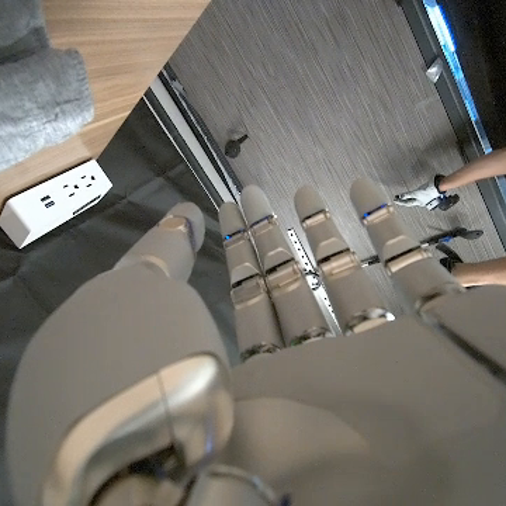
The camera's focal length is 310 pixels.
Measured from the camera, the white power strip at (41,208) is 38.8 cm away.
